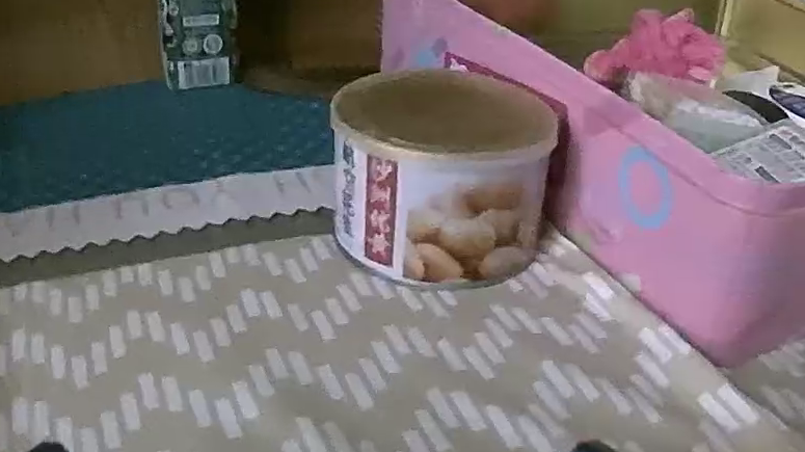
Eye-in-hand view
required jaw opening for the round snack can:
7.5 centimetres
closer one (the round snack can, the fuzzy pink cloth):
the round snack can
